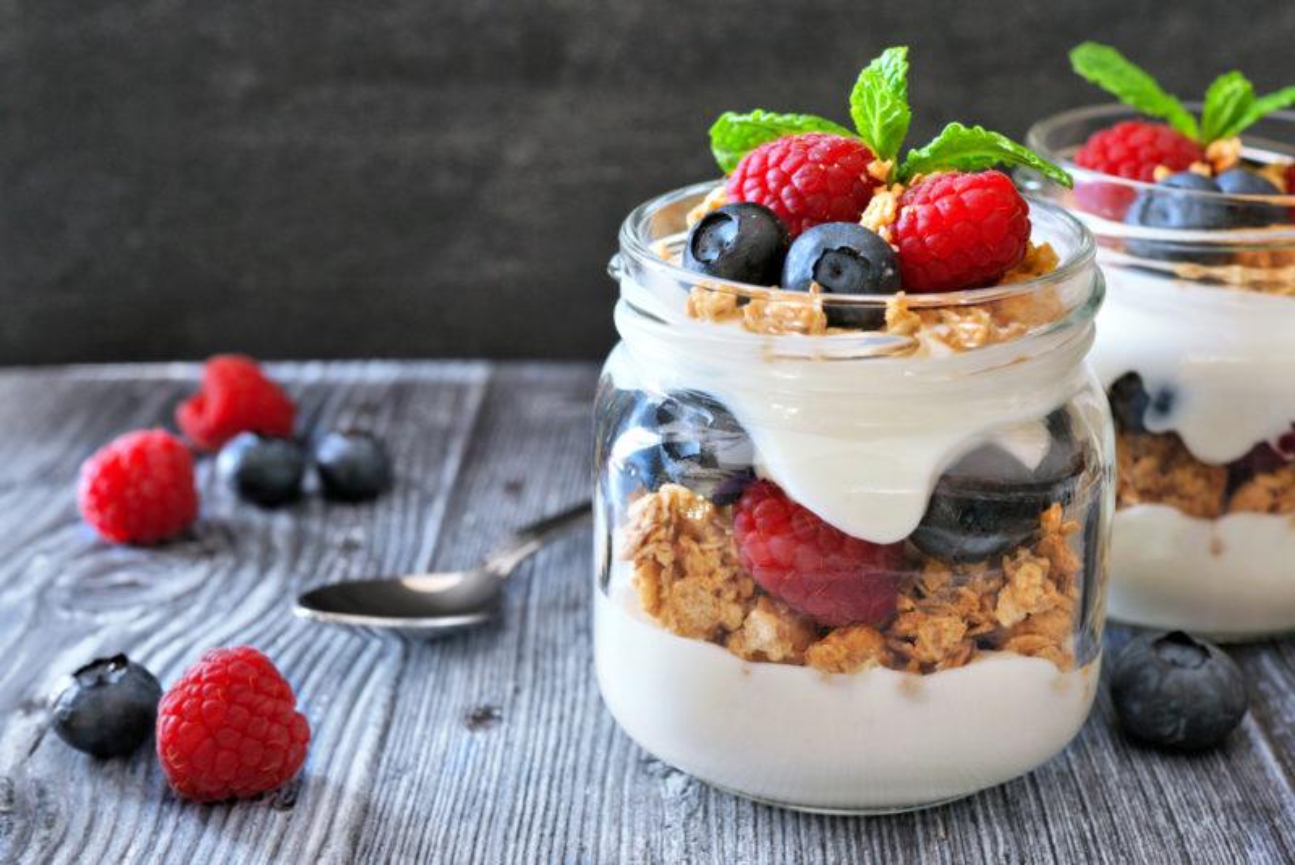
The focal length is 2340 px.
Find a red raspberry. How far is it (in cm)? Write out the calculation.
Location: (815, 561)
Edge pixels: (734, 511), (894, 609)
Size in pixels = sqrt((894 - 734)^2 + (609 - 511)^2) = 188 px
Physical size ≈ 2.7 cm
Depth = focal length * physical size / size in pixels = 2340 * 2.7 / 188 = 33.6 cm
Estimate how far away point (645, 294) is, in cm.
35.6
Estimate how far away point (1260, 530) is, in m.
0.403
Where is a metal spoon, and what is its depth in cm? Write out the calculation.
Location: (436, 590)
Edge pixels: (300, 616), (591, 515)
Size in pixels = sqrt((591 - 300)^2 + (616 - 515)^2) = 308 px
Physical size ≈ 5.6 cm
Depth = focal length * physical size / size in pixels = 2340 * 5.6 / 308 = 42.5 cm
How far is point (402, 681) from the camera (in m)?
0.411
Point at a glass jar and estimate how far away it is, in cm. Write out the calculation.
Location: (852, 525)
Edge pixels: (706, 185), (900, 807)
Size in pixels = sqrt((900 - 706)^2 + (807 - 185)^2) = 652 px
Physical size ≈ 9.7 cm
Depth = focal length * physical size / size in pixels = 2340 * 9.7 / 652 = 34.8 cm
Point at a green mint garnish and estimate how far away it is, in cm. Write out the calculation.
Location: (879, 130)
Edge pixels: (721, 117), (1067, 175)
Size in pixels = sqrt((1067 - 721)^2 + (175 - 117)^2) = 351 px
Physical size ≈ 5.5 cm
Depth = focal length * physical size / size in pixels = 2340 * 5.5 / 351 = 36.7 cm
